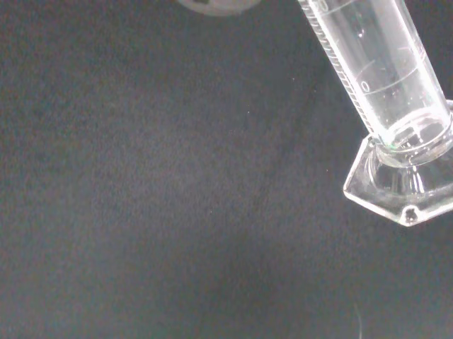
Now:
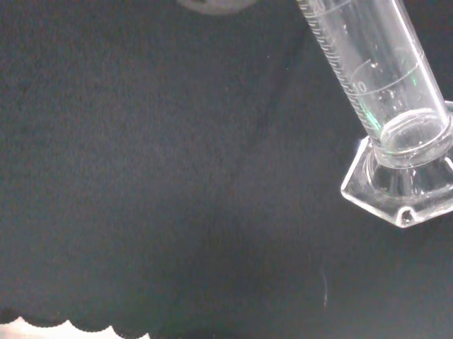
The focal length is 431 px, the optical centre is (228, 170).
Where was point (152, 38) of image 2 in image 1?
[170, 61]
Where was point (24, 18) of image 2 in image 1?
[38, 43]
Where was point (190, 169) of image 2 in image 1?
[211, 196]
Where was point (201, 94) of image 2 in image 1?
[221, 119]
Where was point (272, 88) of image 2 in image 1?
[298, 111]
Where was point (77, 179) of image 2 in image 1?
[93, 207]
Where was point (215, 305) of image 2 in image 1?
out of view
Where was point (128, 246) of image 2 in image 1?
[146, 277]
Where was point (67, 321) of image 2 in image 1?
out of view
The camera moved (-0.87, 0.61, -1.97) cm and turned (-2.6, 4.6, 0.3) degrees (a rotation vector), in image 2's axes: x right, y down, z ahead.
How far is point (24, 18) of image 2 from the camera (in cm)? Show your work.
Same point in image 1: (38, 43)
Lens distortion: small
With the camera's turn undone = (38, 43) rotated by (2.6, -4.6, -0.3) degrees = (-9, 17)
Shift in x = -9 - 24 = -33 px
Pixels from centre = -9 - 228 = -237 px
Depth = (focal length · move right - pixels from centre · move ahead) / shift = (431 · (-0.87) - (-237) · (-1.97)) / (-33) = (-374.97 - 466.89) / (-33) = -841.86 / (-33) = 25.5 cm
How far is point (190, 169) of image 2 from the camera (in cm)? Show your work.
Same point in image 1: (211, 196)
Lens distortion: small
With the camera's turn undone = (211, 196) rotated by (2.6, -4.6, -0.3) degrees = (176, 177)
Shift in x = 176 - 190 = -14 px
Pixels from centre = 176 - 228 = -52 px
Depth = (focal length · move right - pixels from centre · move ahead) / shift = (431 · (-0.87) - (-52) · (-1.97)) / (-14) = (-374.97 - 102.44) / (-14) = -477.41 / (-14) = 34.1 cm
